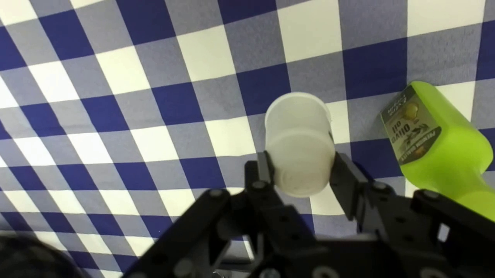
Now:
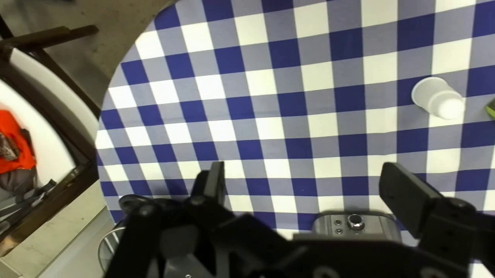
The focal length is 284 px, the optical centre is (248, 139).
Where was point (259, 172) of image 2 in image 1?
[99, 206]
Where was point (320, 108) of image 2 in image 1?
[143, 120]
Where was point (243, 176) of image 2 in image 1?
[82, 211]
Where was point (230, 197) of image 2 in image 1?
[80, 235]
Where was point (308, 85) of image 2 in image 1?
[115, 86]
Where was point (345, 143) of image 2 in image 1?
[191, 170]
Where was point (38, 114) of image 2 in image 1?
out of view
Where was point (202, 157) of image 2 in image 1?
[28, 186]
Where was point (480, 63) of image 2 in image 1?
[355, 42]
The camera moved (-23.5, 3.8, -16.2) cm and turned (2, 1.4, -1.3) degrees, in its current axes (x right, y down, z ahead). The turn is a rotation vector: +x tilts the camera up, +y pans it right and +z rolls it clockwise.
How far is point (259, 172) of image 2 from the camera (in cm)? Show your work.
Match in image 1: (99, 206)
Lens distortion: small
With the camera's turn undone = (99, 206) rotated by (-2, -1.4, 1.3) degrees = (87, 214)
Parallax in x = 87 - 259 = -172 px
Pixels from centre = 87 - 248 = -161 px
Depth = (focal length * move right - pixels from centre * move ahead) / parallax = (284 * (-23.5) - (-161) * (-16.2)) / (-172) = (-6674 - 2608.2) / (-172) = -9282.2 / (-172) = 54.0 cm
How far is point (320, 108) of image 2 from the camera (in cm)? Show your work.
Match in image 1: (143, 120)
Lens distortion: small
With the camera's turn undone = (143, 120) rotated by (-2, -1.4, 1.3) degrees = (136, 127)
Parallax in x = 136 - 320 = -184 px
Pixels from centre = 136 - 248 = -112 px
Depth = (focal length * move right - pixels from centre * move ahead) / parallax = (284 * (-23.5) - (-112) * (-16.2)) / (-184) = (-6674 - 1814.4) / (-184) = -8488.4 / (-184) = 46.1 cm
